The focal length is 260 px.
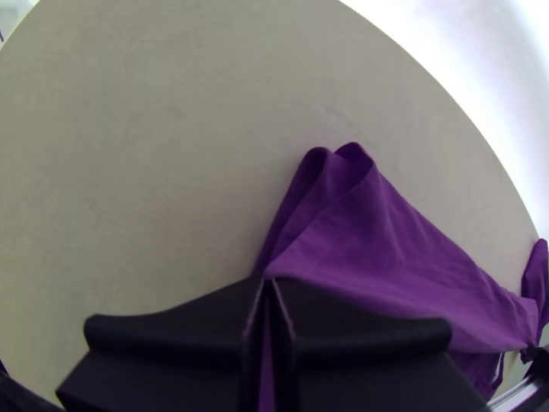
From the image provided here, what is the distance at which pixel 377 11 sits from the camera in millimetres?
261

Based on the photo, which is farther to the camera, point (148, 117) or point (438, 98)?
point (438, 98)

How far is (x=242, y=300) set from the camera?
0.227 feet

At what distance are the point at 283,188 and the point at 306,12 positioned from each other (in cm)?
16.3

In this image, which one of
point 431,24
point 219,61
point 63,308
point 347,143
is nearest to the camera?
point 63,308

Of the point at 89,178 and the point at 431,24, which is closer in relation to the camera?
the point at 89,178

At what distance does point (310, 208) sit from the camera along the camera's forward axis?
0.543 feet

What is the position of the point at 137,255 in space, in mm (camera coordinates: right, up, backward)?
(-79, -29, -135)

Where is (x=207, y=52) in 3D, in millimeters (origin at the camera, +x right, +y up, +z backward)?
(-46, 106, -155)

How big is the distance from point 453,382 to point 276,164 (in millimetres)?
152

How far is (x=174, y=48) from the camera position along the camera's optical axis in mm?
147

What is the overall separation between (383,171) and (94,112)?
0.215m

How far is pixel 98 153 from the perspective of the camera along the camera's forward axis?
5.08 inches

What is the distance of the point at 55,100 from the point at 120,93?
0.163 ft

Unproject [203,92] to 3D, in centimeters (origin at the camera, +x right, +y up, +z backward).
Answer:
(-4.5, 7.3, -15.4)

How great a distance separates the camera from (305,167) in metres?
0.173

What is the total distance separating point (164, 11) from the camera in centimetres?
14.4

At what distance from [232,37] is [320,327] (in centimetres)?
19.0

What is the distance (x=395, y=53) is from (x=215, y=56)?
191 millimetres

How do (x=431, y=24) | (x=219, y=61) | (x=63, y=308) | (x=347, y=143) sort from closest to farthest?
(x=63, y=308) < (x=219, y=61) < (x=347, y=143) < (x=431, y=24)

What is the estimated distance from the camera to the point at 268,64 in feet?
0.559

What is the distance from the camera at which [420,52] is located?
0.294m

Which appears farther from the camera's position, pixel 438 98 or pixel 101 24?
pixel 438 98
